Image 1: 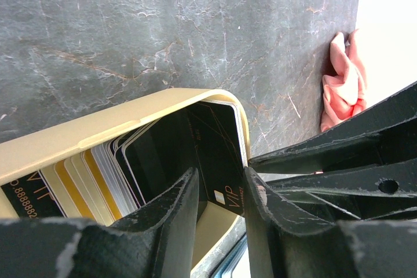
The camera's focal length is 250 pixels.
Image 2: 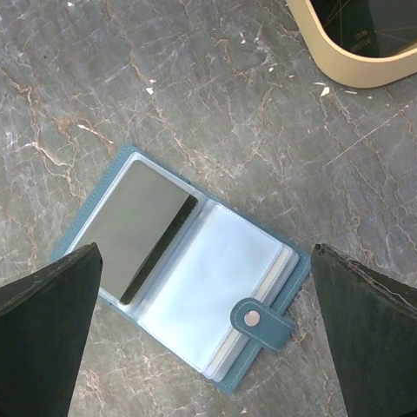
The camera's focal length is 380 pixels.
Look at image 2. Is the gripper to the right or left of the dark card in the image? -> left
